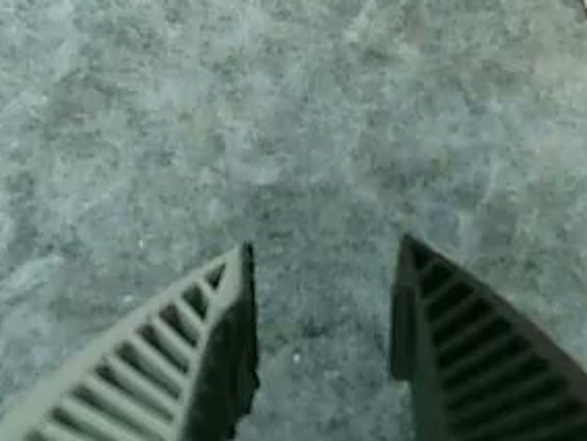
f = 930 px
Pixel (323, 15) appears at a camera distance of 16 centimeters.
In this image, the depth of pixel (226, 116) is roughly 16 centimeters.
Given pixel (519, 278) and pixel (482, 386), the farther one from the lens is pixel (519, 278).
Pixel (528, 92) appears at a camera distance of 16 centimeters.
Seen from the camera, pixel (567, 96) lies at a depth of 16 centimeters.
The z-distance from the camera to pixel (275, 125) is 16 centimeters.
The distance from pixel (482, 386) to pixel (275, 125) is 7 centimeters.
